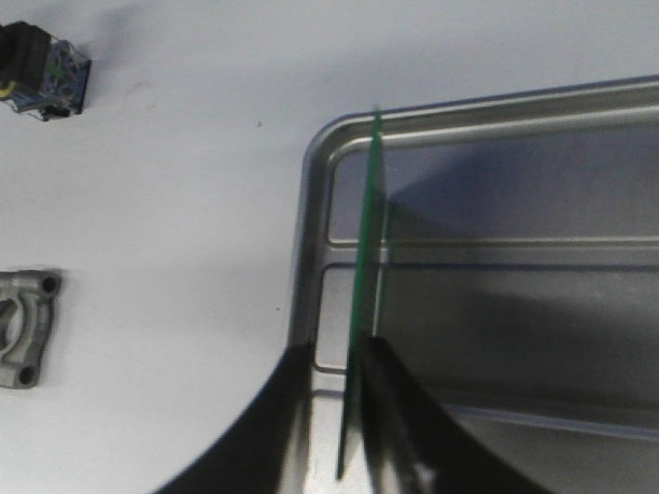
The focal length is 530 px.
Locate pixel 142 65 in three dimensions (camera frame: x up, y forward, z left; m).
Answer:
(0.088, 0.255, 0.090)

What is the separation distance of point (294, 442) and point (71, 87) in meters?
0.245

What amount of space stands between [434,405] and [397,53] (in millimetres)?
147

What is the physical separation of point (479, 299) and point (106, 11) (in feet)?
0.794

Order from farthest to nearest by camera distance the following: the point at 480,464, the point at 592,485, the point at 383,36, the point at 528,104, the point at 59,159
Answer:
the point at 59,159 → the point at 383,36 → the point at 528,104 → the point at 592,485 → the point at 480,464

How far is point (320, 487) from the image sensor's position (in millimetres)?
173

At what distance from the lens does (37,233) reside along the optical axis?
0.261m

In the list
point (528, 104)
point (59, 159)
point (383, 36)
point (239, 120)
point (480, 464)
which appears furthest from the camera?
point (59, 159)

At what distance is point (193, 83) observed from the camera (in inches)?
9.40

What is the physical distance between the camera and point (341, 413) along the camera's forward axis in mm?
172

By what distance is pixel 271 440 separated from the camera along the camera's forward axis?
7.8cm

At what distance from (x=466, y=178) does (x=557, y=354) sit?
6.1 cm

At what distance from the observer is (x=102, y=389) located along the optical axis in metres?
0.222

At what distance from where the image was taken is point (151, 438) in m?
0.206

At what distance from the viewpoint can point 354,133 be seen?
0.191 m

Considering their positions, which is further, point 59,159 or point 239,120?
point 59,159

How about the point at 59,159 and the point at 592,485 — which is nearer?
the point at 592,485

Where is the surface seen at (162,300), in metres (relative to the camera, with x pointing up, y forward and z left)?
(-0.022, 0.219, 0.069)

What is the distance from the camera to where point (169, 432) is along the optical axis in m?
0.203

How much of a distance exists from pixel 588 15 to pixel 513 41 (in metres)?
0.023

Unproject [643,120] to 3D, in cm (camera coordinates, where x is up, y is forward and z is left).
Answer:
(3.7, 15.3, -9.1)

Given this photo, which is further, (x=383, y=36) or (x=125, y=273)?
(x=125, y=273)

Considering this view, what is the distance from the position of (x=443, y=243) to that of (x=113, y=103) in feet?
0.592
